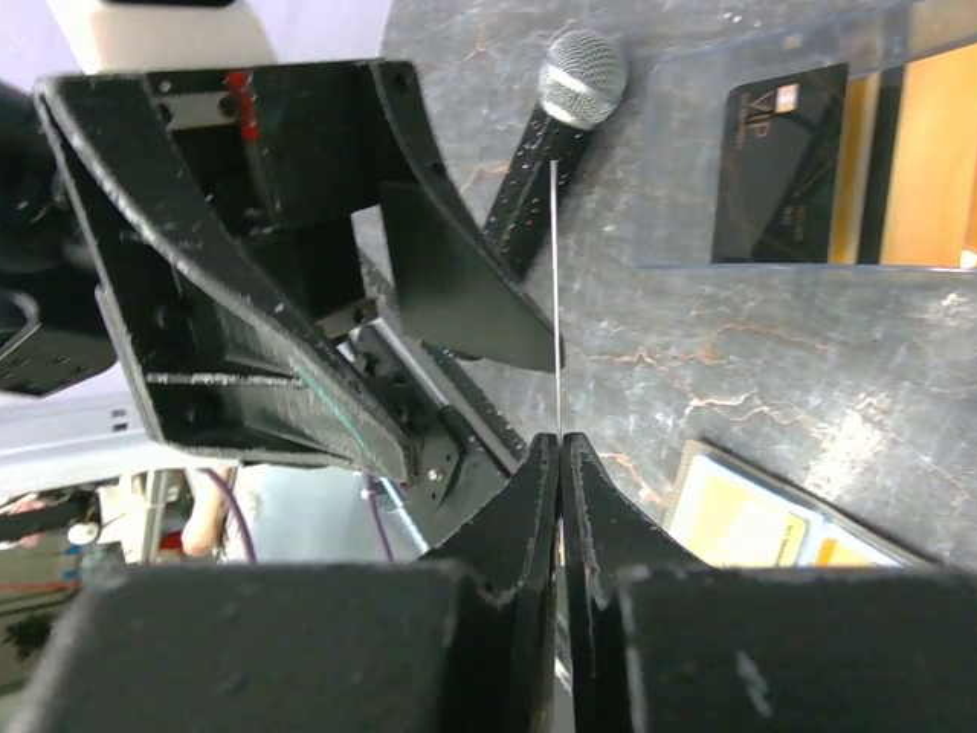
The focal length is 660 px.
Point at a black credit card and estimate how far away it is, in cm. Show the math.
Pixel: (783, 113)
Edges: (770, 261), (788, 75)
Apparent span = sqrt((788 - 770)^2 + (261 - 75)^2) = 187 px
True span: about 8.1 cm
Distance = focal length * true span / apparent span = 660 * 8.1 / 187 = 28.6 cm
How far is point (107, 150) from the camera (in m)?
0.153
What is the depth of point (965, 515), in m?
0.264
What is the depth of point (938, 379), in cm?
27.1
